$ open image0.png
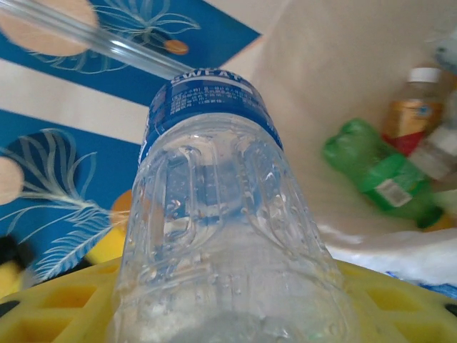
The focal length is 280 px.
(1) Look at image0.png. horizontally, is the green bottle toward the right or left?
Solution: Right
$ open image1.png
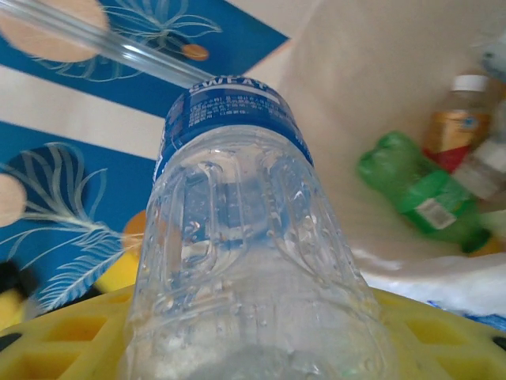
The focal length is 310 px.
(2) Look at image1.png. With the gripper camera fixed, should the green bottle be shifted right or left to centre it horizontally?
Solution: Left
